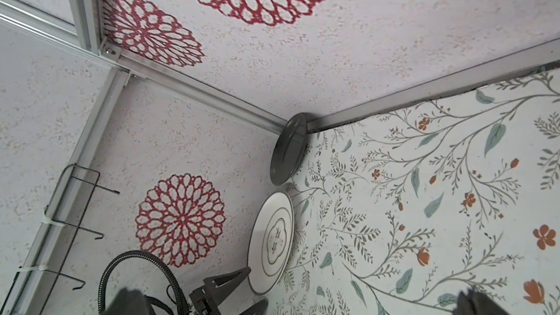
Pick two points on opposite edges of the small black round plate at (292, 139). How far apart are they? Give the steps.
Actual size: about 14.7 cm
Opposite edges: (276, 185), (300, 113)
Apparent size = sqrt((300 - 276)^2 + (185 - 113)^2) = 76 px
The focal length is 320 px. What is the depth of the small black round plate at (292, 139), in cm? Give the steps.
Distance = focal length * actual size / apparent size = 320 * 14.7 / 76 = 61.9 cm
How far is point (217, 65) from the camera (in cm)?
57.4
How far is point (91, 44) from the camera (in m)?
0.549
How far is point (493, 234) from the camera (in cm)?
28.6
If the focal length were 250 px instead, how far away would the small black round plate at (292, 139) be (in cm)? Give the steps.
Distance = focal length * actual size / apparent size = 250 * 14.7 / 76 = 48.4 cm
